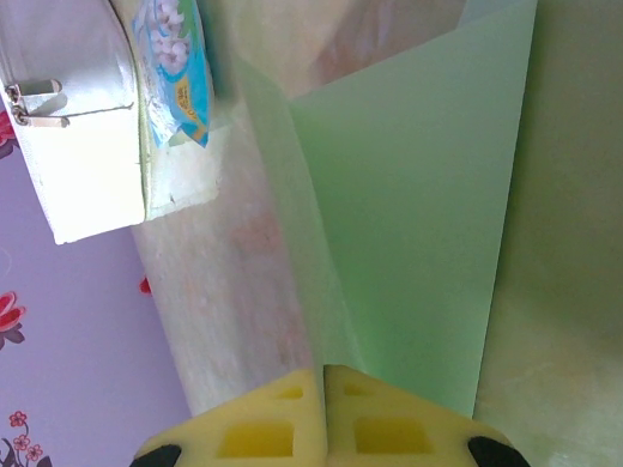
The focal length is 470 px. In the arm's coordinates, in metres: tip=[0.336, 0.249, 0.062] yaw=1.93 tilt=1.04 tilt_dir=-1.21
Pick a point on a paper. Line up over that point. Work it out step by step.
Paper: pixel (419, 218)
Spot straight below the gripper: (485, 311)
Error right in the image ≈ -0.017 m
Error up in the image ≈ 0.019 m
Image right, in the arm's axes = (cos(yaw), sin(yaw)) = (cos(1.93), sin(1.93)) = (-0.352, 0.936)
Image up, in the arm's axes = (-sin(yaw), cos(yaw)) = (-0.936, -0.352)
Move = error right × image right + error up × image up = -0.017 × (-0.352, 0.936) + 0.019 × (-0.936, -0.352) = (-0.012, -0.023) m
Target = tip + move = (0.336, 0.249) + (-0.012, -0.023) = (0.324, 0.226) m
Distance to move = √((-0.012)² + (-0.023)²) = 0.026 m
Lined up before moving (within 0.02 m)? 0.026 ≥ 0.02, so no
